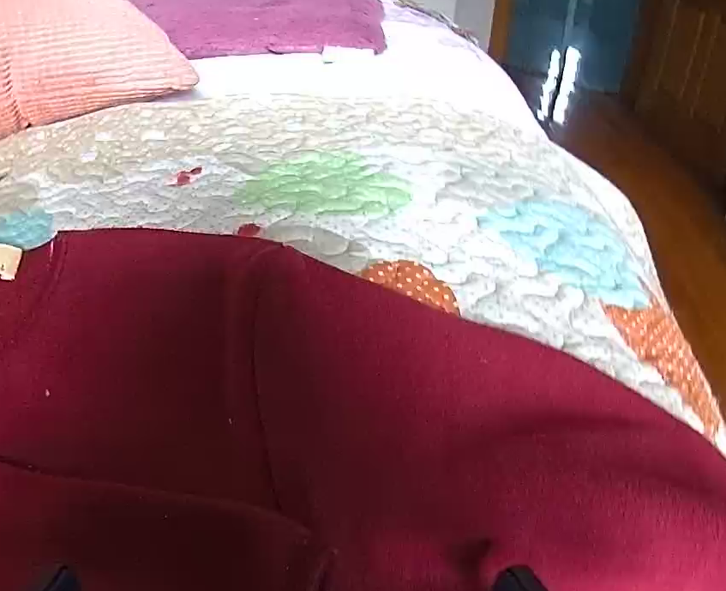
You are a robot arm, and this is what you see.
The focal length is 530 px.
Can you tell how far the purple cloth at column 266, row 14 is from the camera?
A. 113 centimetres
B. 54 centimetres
B.
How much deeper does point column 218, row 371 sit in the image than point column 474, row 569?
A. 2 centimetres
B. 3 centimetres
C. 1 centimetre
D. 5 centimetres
D.
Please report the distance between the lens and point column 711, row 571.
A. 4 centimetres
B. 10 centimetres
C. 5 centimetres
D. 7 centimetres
B.
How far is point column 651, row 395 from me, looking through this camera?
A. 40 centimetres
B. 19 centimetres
B.
